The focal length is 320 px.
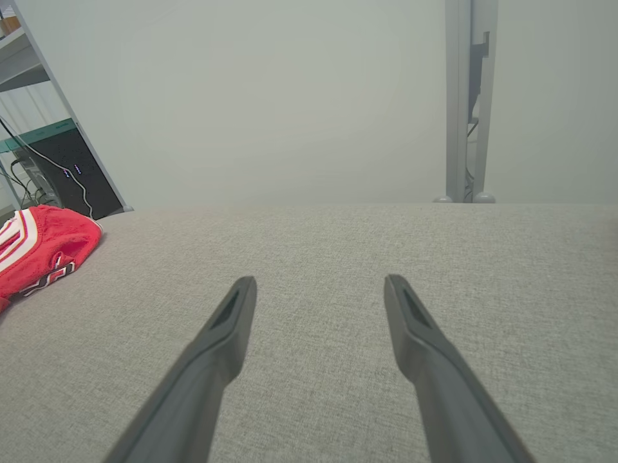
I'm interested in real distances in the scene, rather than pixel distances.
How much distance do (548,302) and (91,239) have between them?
1.655 feet

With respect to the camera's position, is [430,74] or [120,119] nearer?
[430,74]

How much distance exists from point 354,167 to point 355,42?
9.06 inches

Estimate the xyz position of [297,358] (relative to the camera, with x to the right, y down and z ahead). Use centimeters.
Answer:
(-0.7, 7.8, 19.5)

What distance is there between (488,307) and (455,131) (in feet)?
1.50

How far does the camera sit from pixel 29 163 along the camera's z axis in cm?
132.2

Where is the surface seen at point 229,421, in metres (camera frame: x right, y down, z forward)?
(-0.042, 0.101, 0.170)

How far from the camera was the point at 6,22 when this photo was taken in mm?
837

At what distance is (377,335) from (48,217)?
45.8 centimetres

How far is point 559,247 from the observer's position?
0.24m

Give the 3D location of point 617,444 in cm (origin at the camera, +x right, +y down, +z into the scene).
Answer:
(12.6, 8.7, 12.2)

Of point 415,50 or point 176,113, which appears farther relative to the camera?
point 176,113

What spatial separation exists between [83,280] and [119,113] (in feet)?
2.15

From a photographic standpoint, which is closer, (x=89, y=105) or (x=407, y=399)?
(x=407, y=399)

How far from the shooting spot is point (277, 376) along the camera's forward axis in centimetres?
18.7

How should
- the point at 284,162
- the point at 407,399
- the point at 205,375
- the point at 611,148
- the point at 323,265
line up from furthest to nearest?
the point at 284,162 → the point at 611,148 → the point at 323,265 → the point at 407,399 → the point at 205,375

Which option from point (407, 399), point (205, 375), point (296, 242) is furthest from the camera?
point (296, 242)

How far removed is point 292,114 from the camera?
0.66 m

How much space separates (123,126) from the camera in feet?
2.82

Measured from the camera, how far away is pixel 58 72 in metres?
0.83

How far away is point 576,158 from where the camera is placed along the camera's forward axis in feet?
1.69

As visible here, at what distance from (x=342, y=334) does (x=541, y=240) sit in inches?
7.22

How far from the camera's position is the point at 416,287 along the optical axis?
0.746 ft
